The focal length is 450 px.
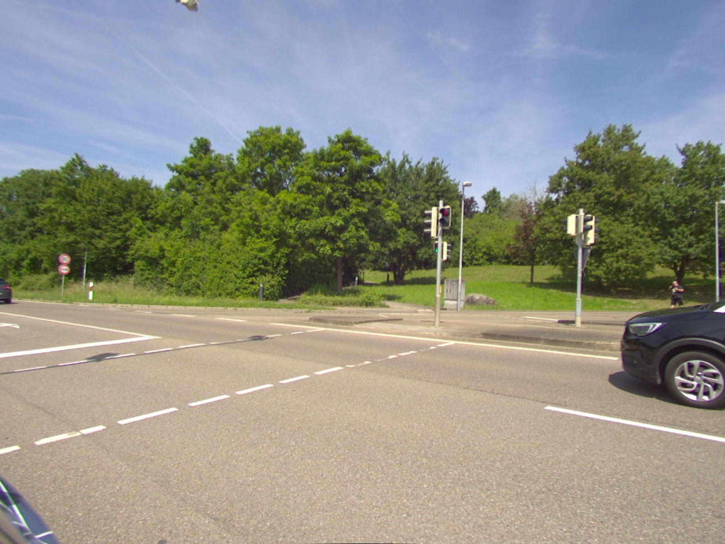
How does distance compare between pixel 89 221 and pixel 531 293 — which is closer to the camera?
pixel 531 293

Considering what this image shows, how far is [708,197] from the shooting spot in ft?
95.5

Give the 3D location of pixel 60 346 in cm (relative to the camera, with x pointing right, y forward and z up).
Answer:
(-656, 986, -156)

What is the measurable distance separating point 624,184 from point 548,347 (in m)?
28.2

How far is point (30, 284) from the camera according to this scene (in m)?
45.0

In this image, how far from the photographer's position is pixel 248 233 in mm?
29276

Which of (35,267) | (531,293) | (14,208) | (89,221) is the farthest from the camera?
(14,208)

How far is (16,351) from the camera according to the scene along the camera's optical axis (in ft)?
30.1

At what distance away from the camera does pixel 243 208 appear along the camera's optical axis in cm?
3018

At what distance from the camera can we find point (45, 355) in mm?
8672

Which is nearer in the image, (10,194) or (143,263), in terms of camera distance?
(143,263)

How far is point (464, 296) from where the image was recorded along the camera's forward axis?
79.5 feet

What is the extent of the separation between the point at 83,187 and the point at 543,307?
38250 millimetres

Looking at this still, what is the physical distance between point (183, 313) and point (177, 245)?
55.3 ft

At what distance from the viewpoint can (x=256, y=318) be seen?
16698mm

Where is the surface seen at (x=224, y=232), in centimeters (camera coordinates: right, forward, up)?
(-1137, 3726, 315)

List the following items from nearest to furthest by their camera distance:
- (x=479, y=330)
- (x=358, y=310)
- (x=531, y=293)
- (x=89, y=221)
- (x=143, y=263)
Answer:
1. (x=479, y=330)
2. (x=358, y=310)
3. (x=531, y=293)
4. (x=143, y=263)
5. (x=89, y=221)

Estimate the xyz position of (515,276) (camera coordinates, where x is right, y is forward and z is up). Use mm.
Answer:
(16700, 49173, -528)

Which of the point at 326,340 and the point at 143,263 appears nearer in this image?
the point at 326,340

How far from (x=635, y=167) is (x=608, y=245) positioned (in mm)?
5510

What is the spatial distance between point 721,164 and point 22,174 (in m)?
72.4

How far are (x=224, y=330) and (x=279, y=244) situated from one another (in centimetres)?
1922

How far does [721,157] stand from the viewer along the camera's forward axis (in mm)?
31579
